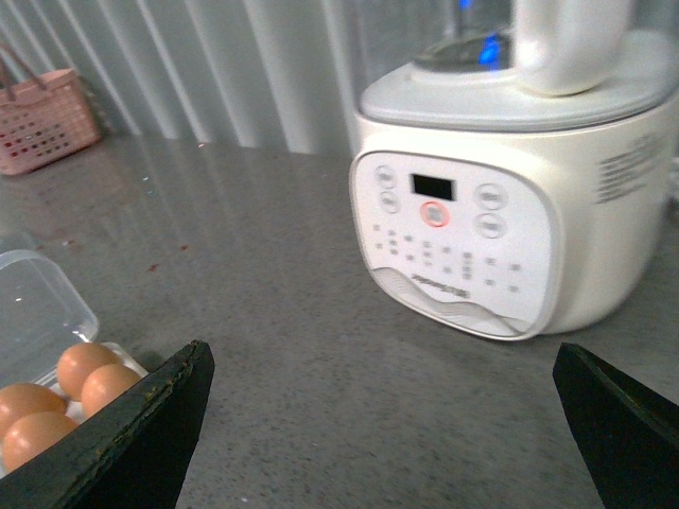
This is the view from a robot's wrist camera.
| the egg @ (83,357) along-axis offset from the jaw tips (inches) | 6.1 |
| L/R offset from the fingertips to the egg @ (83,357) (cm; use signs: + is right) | -19.9 |
